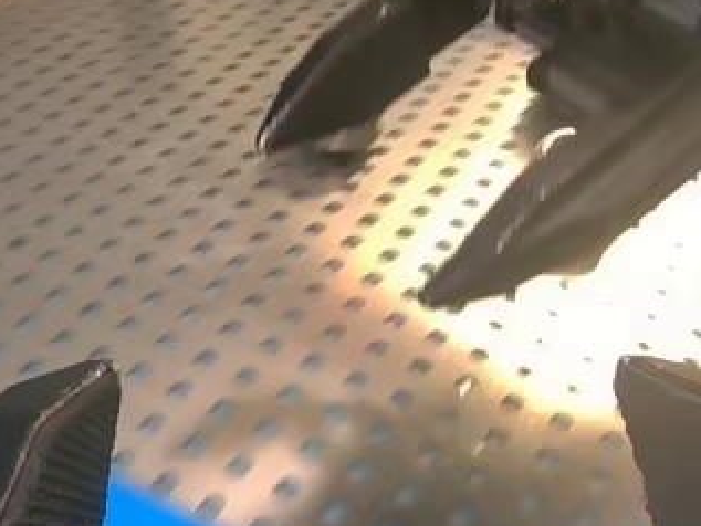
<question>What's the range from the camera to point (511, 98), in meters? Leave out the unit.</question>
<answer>0.404</answer>
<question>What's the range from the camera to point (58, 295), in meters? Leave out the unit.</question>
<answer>0.286</answer>
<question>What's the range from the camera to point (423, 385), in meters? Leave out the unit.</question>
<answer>0.265</answer>
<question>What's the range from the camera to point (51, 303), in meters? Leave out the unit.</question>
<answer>0.282</answer>
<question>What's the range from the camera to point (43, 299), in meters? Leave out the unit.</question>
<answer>0.283</answer>
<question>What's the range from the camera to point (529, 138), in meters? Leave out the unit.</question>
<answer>0.379</answer>
